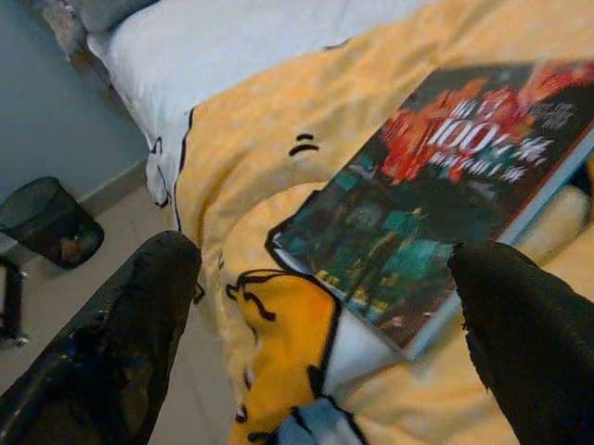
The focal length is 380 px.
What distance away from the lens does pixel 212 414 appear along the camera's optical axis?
2.776 ft

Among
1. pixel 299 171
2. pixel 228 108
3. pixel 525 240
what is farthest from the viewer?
pixel 228 108

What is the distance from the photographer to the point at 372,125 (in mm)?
316

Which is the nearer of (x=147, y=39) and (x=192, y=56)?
(x=192, y=56)

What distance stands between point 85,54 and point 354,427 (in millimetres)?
1208

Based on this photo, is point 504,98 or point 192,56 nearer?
point 504,98

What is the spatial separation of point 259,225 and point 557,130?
0.213m

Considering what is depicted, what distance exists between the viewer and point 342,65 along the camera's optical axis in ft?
1.246

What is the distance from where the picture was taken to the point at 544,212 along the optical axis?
20.3 cm

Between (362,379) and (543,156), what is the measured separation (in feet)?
0.513

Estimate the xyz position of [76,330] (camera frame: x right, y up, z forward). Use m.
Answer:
(-0.035, -0.017, 0.060)

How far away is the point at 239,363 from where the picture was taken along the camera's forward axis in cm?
31.8

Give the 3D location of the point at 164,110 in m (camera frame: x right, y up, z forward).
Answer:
(-0.202, 0.170, 0.585)

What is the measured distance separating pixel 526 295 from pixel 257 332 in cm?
23.2

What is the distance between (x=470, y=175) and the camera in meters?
0.224

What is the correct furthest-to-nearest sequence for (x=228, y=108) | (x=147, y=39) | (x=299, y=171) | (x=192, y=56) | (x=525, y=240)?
(x=147, y=39) → (x=192, y=56) → (x=228, y=108) → (x=299, y=171) → (x=525, y=240)

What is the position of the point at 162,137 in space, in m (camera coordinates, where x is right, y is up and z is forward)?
(-0.182, 0.115, 0.520)

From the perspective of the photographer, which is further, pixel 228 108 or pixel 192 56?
pixel 192 56

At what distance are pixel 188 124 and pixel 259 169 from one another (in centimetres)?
19.0

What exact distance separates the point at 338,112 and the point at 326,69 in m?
0.082

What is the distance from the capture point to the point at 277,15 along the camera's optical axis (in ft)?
2.040

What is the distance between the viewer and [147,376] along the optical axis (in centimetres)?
7.0

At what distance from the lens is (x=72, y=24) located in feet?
3.353
